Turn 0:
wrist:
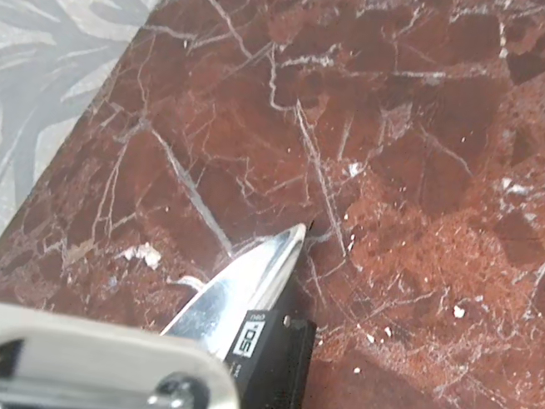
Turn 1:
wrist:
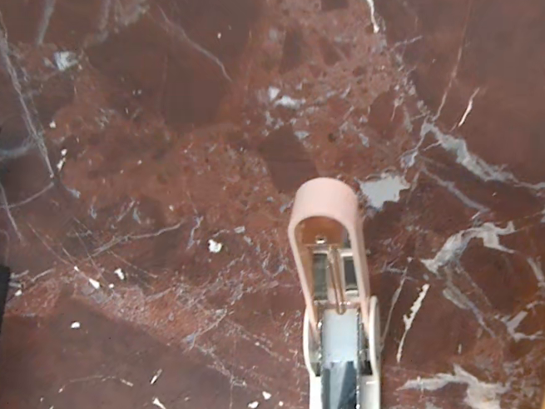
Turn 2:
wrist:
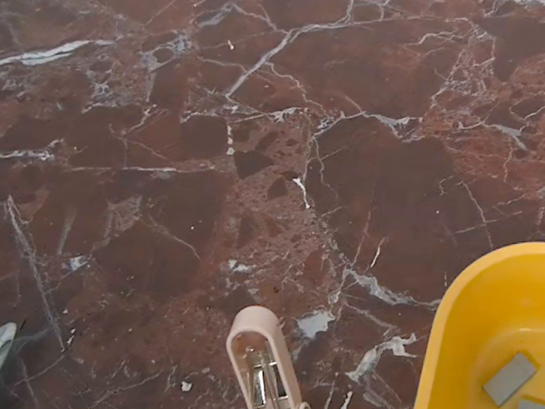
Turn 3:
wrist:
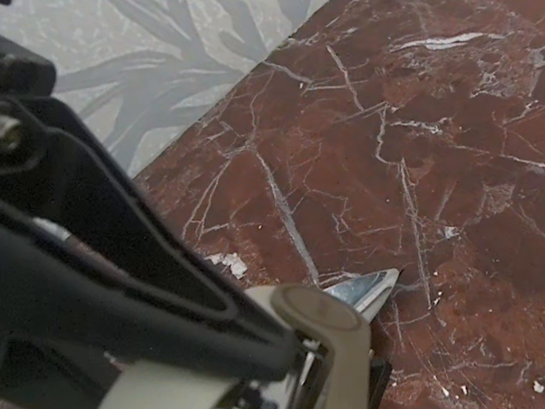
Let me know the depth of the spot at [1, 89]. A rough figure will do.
Looks like 0.13 m.

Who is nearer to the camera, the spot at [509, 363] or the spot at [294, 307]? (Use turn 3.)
The spot at [294, 307] is in front.

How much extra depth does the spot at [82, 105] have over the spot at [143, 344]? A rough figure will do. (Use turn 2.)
Close to 0.14 m.

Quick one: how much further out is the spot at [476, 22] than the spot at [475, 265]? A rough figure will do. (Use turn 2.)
Looks like 0.18 m.

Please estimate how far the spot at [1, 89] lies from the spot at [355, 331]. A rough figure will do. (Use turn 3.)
Somewhere around 0.09 m.

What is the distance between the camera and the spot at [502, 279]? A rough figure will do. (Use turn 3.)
About 0.34 m.

